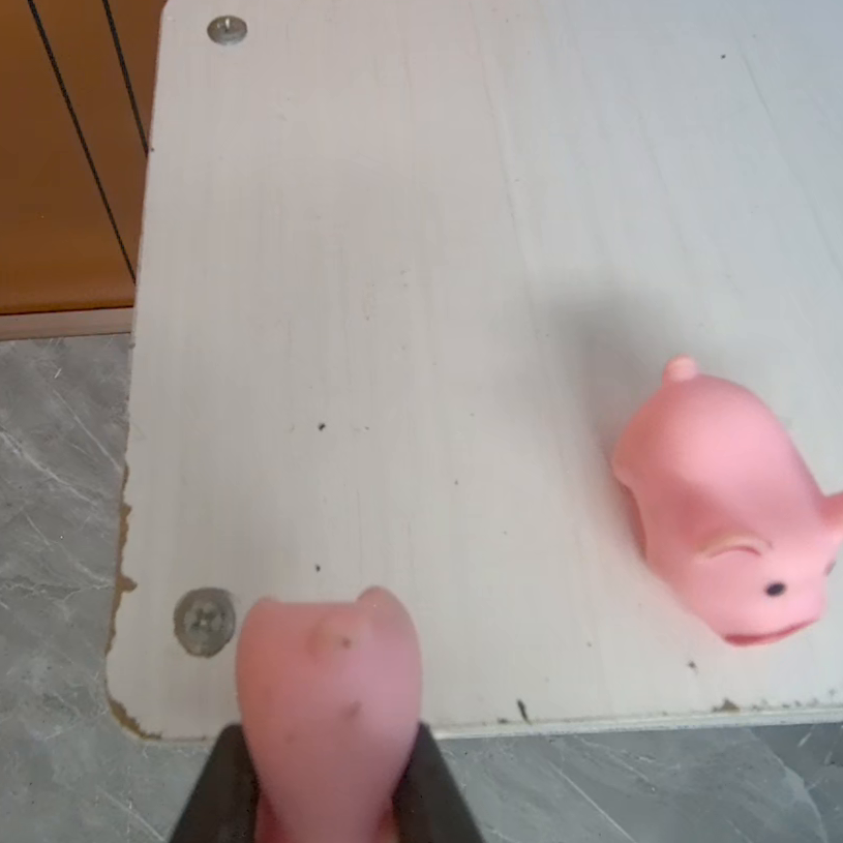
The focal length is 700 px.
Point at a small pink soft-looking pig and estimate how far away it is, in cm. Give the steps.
Pixel: (739, 521)
Opposite edges: (669, 584), (788, 435)
Apparent size = sqrt((788 - 669)^2 + (584 - 435)^2) = 191 px
Actual size: about 3.4 cm
Distance = focal length * actual size / apparent size = 700 * 3.4 / 191 = 12.5 cm
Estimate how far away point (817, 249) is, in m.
0.177
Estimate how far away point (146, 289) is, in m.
0.169
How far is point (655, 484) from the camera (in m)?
0.132
